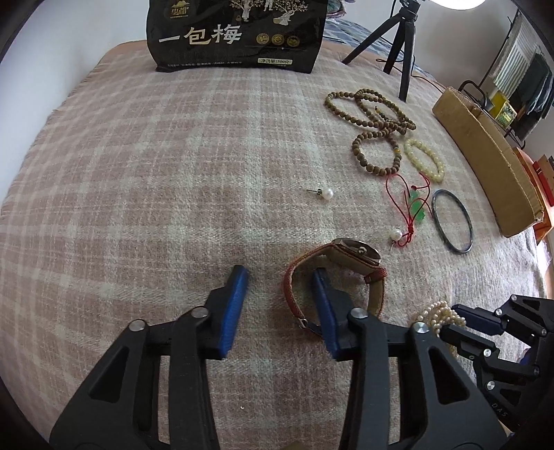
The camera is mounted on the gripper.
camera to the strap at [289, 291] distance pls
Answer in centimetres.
approx. 10.7 centimetres
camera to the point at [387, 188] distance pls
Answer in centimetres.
approx. 16.0 centimetres
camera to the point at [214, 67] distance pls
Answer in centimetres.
approx. 22.6 centimetres
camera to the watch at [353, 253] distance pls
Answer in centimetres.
approx. 11.0 centimetres
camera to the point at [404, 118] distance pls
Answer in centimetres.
approx. 21.8 centimetres
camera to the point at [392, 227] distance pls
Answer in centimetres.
approx. 14.4 centimetres
